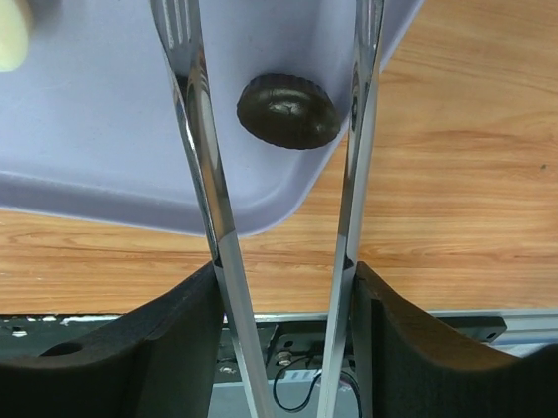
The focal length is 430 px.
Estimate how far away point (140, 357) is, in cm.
7.2
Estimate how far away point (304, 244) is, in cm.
24.2
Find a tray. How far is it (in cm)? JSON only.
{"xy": [85, 148], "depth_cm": 16.6}
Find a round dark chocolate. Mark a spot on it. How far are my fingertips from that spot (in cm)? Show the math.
Where the fingertips would meet: pixel (287, 271), depth ≈ 14.9 cm
Round dark chocolate: pixel (287, 110), depth ≈ 14.5 cm
Ahead = object depth − fingertip depth = 14.5 − 14.9 = -0.4 cm
Right of the fingertips ≈ 0.0 cm
Down from the fingertips ≈ -5.5 cm
Total distance = √(ahead² + right² + down²) = √((-0.4)² + 0.0² + (-5.5)²) = 5.5 cm
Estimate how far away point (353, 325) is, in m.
0.13
